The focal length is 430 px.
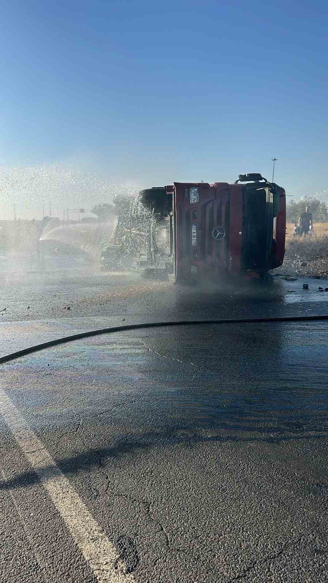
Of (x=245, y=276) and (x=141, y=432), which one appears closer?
(x=141, y=432)

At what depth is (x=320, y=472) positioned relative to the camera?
109 inches

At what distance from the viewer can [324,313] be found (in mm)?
8250

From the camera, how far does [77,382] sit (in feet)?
14.9

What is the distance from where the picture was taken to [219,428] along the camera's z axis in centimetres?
337

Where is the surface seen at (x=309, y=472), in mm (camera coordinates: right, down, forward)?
(926, 1151, 2768)

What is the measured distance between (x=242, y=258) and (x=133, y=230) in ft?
16.7

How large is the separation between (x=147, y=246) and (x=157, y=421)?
442 inches

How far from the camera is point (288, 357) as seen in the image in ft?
17.7

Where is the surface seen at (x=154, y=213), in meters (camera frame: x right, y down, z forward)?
(-0.31, -2.47, 13.73)

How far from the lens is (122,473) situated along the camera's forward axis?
2746 millimetres

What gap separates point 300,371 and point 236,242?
7.47 meters

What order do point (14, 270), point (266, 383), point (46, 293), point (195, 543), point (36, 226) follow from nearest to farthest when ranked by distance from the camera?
point (195, 543)
point (266, 383)
point (46, 293)
point (14, 270)
point (36, 226)

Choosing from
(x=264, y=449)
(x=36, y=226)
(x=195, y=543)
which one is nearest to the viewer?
(x=195, y=543)

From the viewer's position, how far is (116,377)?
470 centimetres

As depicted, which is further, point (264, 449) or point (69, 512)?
point (264, 449)

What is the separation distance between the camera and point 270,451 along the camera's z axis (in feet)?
9.89

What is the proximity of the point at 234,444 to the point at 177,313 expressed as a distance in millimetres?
5406

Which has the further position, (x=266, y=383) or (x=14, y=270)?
(x=14, y=270)

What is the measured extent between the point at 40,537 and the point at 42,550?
10 cm

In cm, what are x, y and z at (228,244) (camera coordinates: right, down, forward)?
(179, -129, 1200)

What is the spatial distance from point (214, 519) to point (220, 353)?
3403mm

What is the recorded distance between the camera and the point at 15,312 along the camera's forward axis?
8672 mm
